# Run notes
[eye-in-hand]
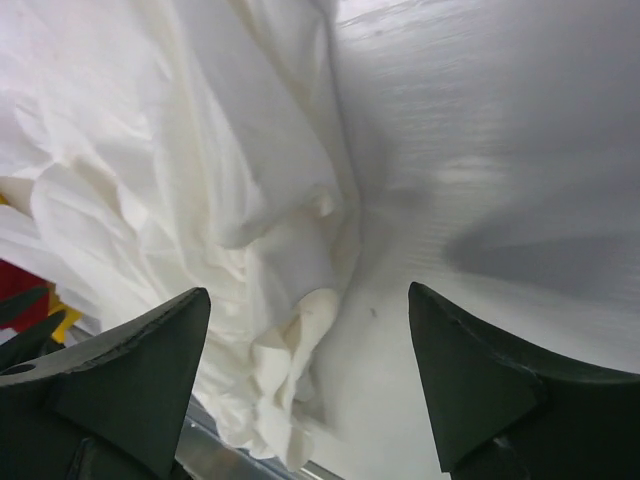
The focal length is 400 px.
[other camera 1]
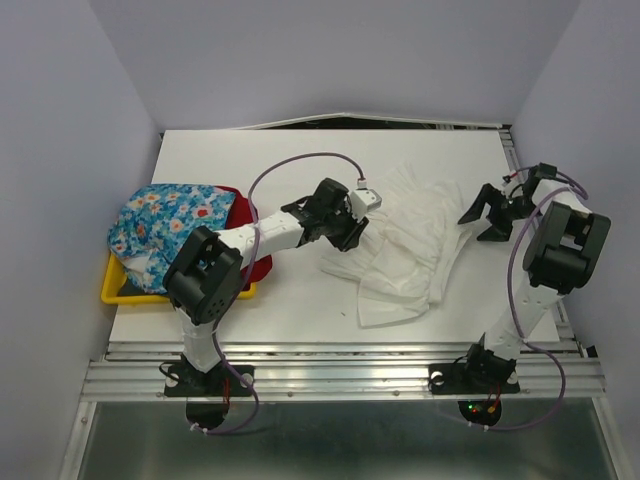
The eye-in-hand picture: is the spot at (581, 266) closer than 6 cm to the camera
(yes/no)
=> No
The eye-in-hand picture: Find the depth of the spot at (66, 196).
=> 23.4 cm
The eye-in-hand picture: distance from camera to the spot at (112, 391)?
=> 8.0 cm
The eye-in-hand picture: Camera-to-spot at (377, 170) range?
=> 14.7 cm
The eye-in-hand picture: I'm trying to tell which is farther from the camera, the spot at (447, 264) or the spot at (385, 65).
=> The spot at (447, 264)
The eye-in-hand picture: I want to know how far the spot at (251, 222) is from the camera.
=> 13.4 cm
